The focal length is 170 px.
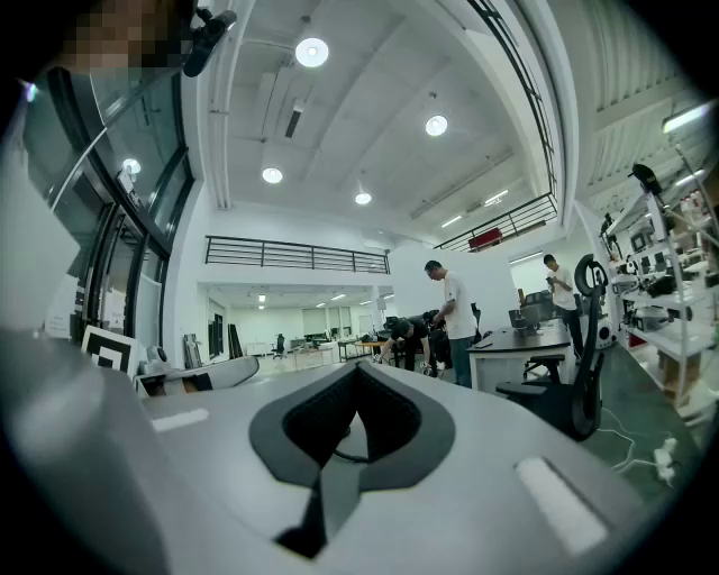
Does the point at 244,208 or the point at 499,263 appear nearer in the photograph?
the point at 499,263

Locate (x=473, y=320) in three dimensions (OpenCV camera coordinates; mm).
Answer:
(1266, 429, 1634)

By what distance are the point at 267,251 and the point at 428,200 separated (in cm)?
669.8

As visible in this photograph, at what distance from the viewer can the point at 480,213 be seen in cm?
680.4

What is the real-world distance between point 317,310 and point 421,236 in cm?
662.3

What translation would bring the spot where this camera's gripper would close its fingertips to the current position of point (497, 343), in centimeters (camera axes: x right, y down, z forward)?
(121.1, 48.1, 107.8)

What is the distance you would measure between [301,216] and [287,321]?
562.1 centimetres

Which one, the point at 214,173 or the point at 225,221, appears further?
the point at 225,221

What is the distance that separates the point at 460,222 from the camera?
25.403 feet

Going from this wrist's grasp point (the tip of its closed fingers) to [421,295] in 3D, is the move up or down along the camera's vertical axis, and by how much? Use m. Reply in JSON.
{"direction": "down", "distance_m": 0.392}

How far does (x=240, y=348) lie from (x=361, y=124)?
1015.9cm

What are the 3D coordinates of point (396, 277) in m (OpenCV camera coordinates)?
(1.371, -0.134, 6.068)

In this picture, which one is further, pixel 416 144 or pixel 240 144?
pixel 416 144

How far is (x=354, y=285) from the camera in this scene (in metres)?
5.672

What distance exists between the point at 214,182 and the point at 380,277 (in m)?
6.318

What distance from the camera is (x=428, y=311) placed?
15.648 ft

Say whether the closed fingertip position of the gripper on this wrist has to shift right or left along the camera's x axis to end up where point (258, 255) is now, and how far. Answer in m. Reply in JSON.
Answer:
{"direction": "left", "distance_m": 2.854}

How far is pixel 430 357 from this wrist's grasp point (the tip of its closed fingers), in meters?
2.703

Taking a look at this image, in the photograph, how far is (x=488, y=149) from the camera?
3927 mm

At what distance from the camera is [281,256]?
15.744 feet

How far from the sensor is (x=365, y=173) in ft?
17.386

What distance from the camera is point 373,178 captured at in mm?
5544

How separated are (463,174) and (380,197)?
3390 millimetres

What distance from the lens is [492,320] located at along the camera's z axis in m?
3.366

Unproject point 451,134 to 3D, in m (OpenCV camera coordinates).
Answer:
(2.724, -4.332, 3.669)
